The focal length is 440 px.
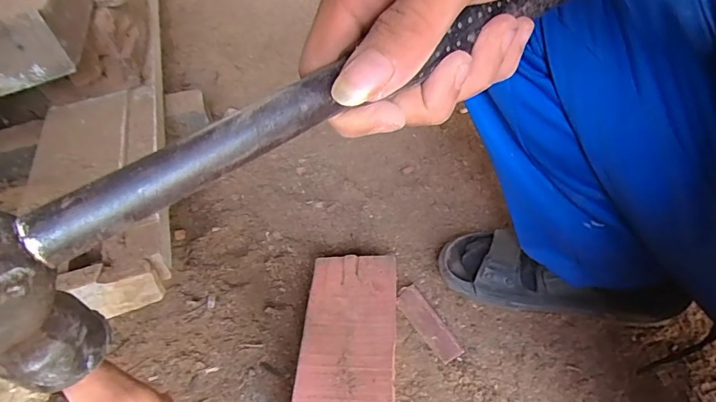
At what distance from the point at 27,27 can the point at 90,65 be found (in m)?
0.15

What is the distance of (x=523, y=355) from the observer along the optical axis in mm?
504

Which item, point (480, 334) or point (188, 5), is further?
point (188, 5)

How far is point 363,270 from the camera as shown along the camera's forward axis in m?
0.52

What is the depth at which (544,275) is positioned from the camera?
49.8cm

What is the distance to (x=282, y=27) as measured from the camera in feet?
3.61

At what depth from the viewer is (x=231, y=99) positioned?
0.85 metres

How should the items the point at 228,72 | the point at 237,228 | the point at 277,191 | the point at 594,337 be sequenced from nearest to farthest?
the point at 594,337 < the point at 237,228 < the point at 277,191 < the point at 228,72

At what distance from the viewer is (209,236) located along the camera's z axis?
594 millimetres

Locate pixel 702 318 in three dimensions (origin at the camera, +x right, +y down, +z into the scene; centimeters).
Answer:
(40.7, 13.9, 52.0)

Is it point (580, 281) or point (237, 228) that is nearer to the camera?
point (580, 281)

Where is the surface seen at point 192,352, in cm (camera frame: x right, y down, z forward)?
(-18.8, 17.2, 49.9)

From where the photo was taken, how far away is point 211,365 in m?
0.49

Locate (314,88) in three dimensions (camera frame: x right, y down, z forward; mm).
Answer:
(-15, -39, 151)

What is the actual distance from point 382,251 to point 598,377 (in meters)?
0.29

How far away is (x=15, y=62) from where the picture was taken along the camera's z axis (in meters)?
0.40

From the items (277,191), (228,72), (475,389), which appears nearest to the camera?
(475,389)

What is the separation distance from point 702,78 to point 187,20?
1071 millimetres

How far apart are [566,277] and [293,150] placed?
472 mm

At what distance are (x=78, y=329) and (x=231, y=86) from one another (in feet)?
2.64

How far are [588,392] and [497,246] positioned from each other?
182mm

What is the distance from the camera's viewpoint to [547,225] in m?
0.47
